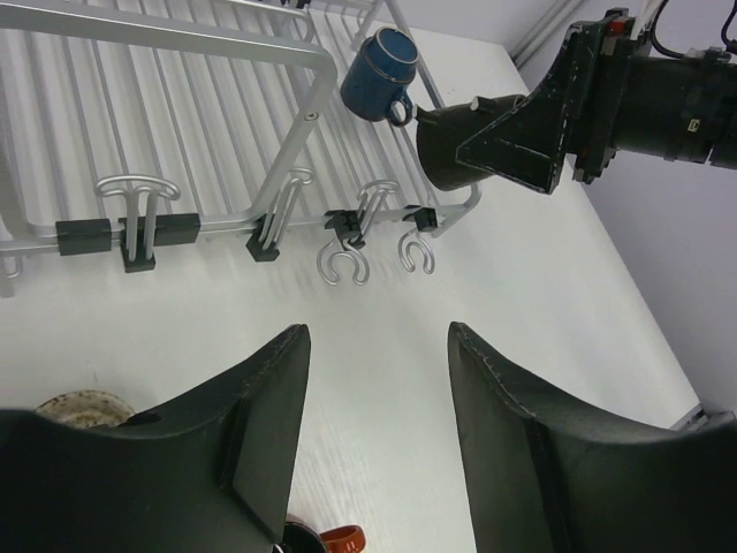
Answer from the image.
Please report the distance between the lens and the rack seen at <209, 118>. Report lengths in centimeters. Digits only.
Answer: 46.2
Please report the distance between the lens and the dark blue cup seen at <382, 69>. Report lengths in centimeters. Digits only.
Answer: 45.1
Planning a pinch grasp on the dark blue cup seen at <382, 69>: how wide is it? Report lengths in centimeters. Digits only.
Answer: 7.0
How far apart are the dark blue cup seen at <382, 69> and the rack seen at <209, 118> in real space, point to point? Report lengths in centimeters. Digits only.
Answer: 18.5
